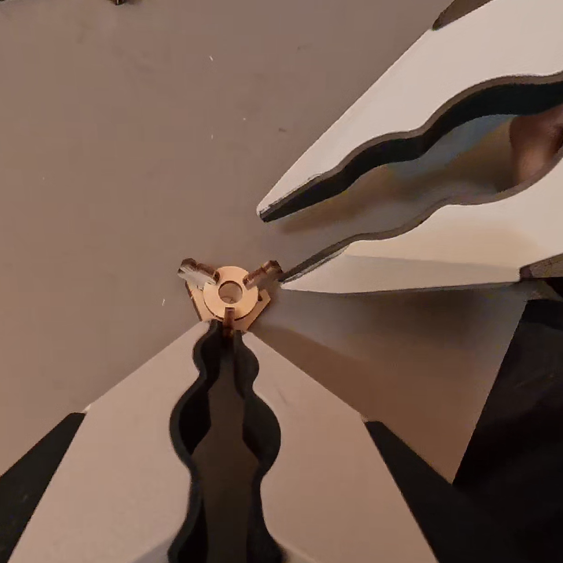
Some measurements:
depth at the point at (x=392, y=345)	0.181 metres
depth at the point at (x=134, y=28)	0.200 metres
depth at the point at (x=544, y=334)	0.293 metres
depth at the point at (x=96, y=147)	0.171 metres
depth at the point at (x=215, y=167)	0.186 metres
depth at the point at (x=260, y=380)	0.105 metres
